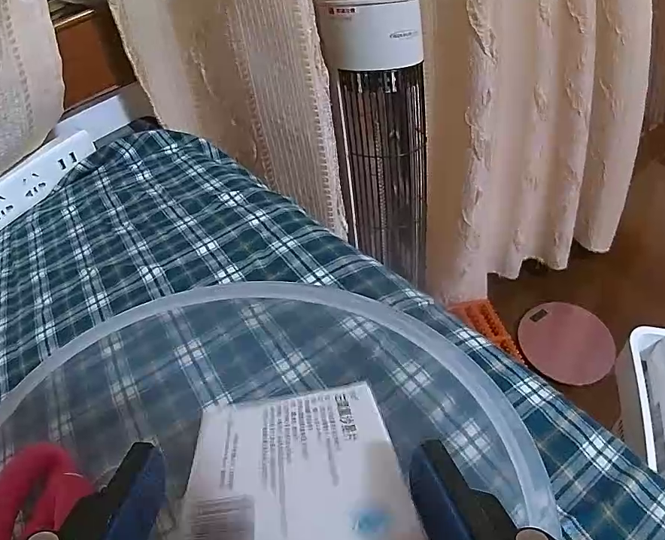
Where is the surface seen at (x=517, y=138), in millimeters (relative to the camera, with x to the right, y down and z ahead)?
(393, -287, 908)

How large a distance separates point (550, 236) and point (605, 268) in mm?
299

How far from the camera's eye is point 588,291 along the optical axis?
3.961 ft

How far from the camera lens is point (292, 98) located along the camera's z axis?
0.477m

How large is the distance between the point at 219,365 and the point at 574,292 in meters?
1.250

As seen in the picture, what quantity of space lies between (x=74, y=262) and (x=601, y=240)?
1.371 m

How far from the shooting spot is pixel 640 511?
126 millimetres

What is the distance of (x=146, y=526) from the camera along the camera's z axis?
0.289ft

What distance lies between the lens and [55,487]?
14.7cm

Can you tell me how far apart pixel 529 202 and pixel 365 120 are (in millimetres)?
682

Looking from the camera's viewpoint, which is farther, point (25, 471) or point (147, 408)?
point (147, 408)

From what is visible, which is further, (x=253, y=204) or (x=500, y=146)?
(x=500, y=146)

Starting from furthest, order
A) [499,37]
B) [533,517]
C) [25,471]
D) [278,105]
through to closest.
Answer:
1. [499,37]
2. [278,105]
3. [25,471]
4. [533,517]

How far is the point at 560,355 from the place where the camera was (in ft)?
3.449

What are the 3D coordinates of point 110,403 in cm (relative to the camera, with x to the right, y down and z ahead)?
(-10.5, 6.2, 19.6)

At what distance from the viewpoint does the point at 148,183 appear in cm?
37.9

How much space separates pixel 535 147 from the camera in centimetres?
95.5

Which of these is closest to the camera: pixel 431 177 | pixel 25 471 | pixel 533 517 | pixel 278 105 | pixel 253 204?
pixel 533 517

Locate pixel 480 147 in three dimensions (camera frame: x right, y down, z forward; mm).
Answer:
(254, -215, 753)

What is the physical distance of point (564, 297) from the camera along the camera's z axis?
1.200 metres

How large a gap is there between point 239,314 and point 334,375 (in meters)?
0.050

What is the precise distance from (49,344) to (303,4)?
1.242ft

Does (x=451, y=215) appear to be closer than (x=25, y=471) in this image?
No
